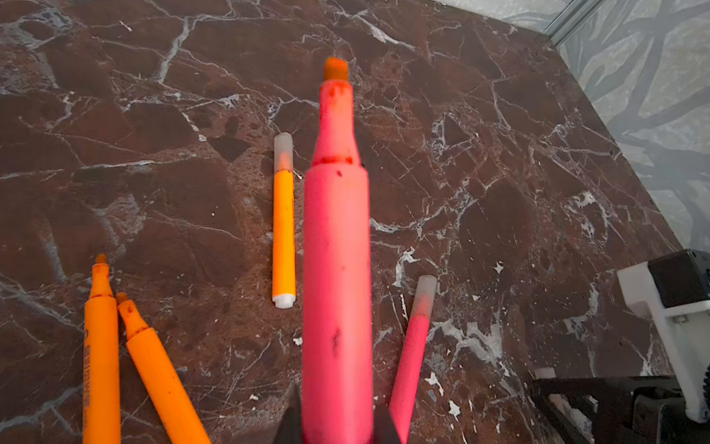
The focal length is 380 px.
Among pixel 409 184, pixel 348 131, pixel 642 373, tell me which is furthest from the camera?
pixel 642 373

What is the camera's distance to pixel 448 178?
1.315 ft

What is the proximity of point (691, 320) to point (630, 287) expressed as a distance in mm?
34

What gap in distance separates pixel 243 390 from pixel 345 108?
0.624ft

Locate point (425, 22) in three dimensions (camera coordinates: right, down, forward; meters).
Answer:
(0.097, -0.261, 0.530)

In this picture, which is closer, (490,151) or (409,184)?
(409,184)

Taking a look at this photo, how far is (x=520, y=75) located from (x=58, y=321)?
2.063 ft

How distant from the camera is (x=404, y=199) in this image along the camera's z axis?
1.169ft

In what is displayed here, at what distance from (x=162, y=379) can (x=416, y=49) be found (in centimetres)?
44.3

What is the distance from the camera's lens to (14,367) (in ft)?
0.59

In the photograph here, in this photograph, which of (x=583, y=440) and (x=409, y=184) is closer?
(x=583, y=440)

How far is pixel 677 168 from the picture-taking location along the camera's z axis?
0.64 m

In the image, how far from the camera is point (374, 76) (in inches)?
16.60

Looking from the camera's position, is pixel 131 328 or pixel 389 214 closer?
pixel 131 328

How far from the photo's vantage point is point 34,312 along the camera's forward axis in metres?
0.19

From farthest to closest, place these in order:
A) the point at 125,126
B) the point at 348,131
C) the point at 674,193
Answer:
the point at 674,193 > the point at 125,126 > the point at 348,131

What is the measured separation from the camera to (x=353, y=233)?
7.7cm

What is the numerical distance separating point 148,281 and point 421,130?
303 millimetres

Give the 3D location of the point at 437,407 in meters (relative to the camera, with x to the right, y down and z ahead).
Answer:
(0.059, 0.125, 0.279)

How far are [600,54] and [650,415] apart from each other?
2.315ft

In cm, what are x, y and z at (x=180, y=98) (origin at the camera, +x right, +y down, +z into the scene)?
(-13.8, -9.1, 29.1)

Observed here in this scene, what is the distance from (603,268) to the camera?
458mm

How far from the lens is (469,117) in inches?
18.58
